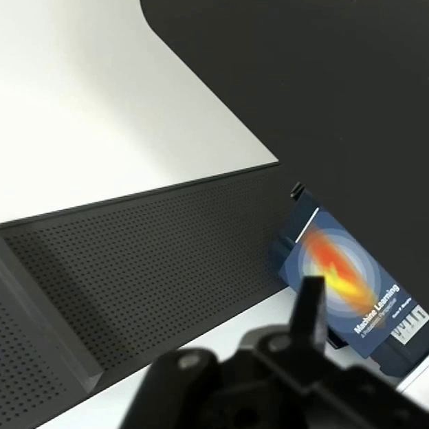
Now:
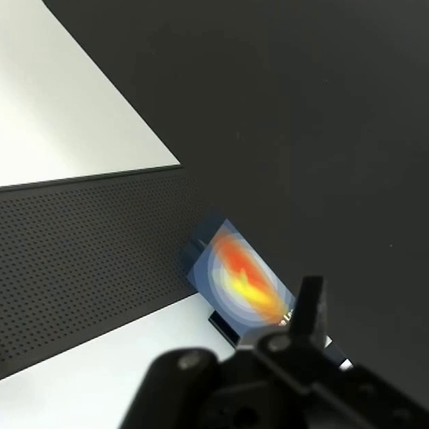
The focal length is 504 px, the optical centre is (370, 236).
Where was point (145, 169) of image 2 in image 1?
[233, 172]
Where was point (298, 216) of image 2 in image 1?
[402, 210]
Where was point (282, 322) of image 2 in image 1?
[373, 311]
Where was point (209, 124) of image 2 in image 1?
[312, 129]
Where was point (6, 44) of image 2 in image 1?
[97, 66]
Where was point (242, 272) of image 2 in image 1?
[331, 266]
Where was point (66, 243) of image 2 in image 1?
[170, 247]
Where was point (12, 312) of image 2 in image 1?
[133, 313]
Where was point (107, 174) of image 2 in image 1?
[197, 180]
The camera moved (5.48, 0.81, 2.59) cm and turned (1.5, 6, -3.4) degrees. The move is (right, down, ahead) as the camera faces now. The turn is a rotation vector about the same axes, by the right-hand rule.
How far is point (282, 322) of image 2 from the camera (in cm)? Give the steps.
In image 1: (373, 311)
Lens distortion: small
With the camera's turn undone = (373, 311) rotated by (-1.5, -6, 3.4) degrees = (315, 323)
Parallax in x = 315 - 282 = 33 px
Pixels from centre = 315 - 370 = -55 px
Depth = (focal length * move right - pixels from centre * move ahead) / parallax = (504 * 5.48 - (-55) * 2.59) / 33 = (2761.92 - (-142.45)) / 33 = 2904.37 / 33 = 88.0 cm
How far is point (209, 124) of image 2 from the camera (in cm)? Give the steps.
In image 1: (312, 129)
Lens distortion: small
With the camera's turn undone = (312, 129) rotated by (-1.5, -6, 3.4) degrees = (264, 136)
Parallax in x = 264 - 209 = 55 px
Pixels from centre = 264 - 370 = -106 px
Depth = (focal length * move right - pixels from centre * move ahead) / parallax = (504 * 5.48 - (-106) * 2.59) / 55 = (2761.92 - (-274.54)) / 55 = 3036.46 / 55 = 55.2 cm
